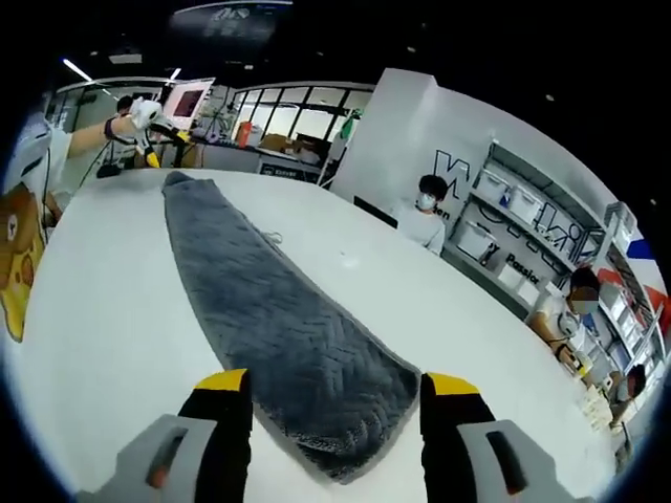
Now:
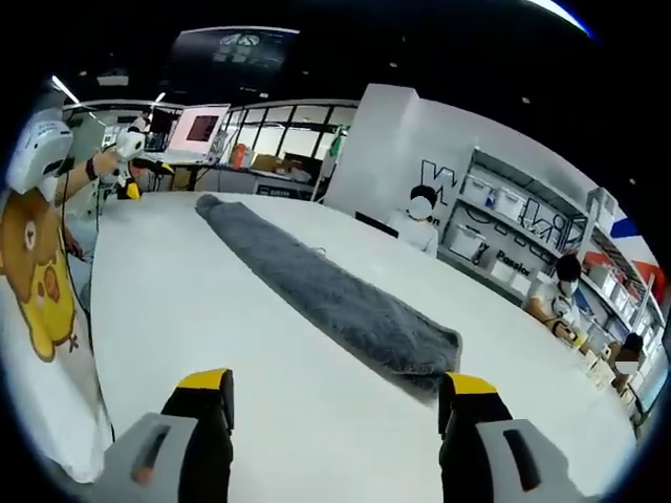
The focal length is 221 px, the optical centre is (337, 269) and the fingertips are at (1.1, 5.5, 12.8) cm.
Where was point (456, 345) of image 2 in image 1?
[412, 393]
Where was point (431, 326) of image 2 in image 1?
[386, 358]
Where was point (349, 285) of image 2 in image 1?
[282, 285]
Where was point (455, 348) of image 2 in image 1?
[410, 398]
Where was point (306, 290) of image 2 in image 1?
[213, 289]
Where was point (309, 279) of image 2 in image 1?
[227, 274]
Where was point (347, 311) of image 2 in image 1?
[252, 325]
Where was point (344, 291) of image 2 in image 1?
[268, 294]
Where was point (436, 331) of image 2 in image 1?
[391, 367]
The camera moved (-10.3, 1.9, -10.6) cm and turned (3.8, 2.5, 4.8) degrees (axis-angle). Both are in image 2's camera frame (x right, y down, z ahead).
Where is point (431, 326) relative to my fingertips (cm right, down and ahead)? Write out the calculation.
Same point in image 1: (386, 358)
Lens distortion: too large to triangulate
Estimated depth: about 33.9 cm
Right of the camera: about 15.7 cm
Down from the camera: about 9.6 cm
From the fingertips = (right, down, depth) - fingertips = (15.7, 9.6, 33.9) - (1.1, 5.5, 12.8) = (14.6, 4.1, 21.1) cm
Would closing now pinch that exact spot? no
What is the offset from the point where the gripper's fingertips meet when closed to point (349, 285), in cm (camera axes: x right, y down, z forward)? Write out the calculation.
Same point in image 1: (282, 285)
Lens distortion: small
Corrected for the turn = (282, 285) rotated by (-3.8, -2.5, -4.8) degrees = (273, 305)
Shift in x = 273 - 349 = -76 px
Pixels from centre = 273 - 337 = -64 px
Depth = (focal length * move right - pixels from centre * move ahead) / shift = (221 * (-10.3) - (-64) * (-10.6)) / (-76) = (-2276.3 - 678.4) / (-76) = -2954.7 / (-76) = 38.9 cm
Right of the camera = (x - centre x) * depth / focal length = (349 - 337) * 38.9 / 221 = 2.1 cm
Down from the camera = (y - centre y) * depth / focal length = (285 - 269) * 38.9 / 221 = 2.8 cm
From the fingertips = (right, down, depth) - fingertips = (2.1, 2.8, 38.9) - (1.1, 5.5, 12.8) = (1.0, -2.7, 26.1) cm
Would closing now pinch that exact spot? no
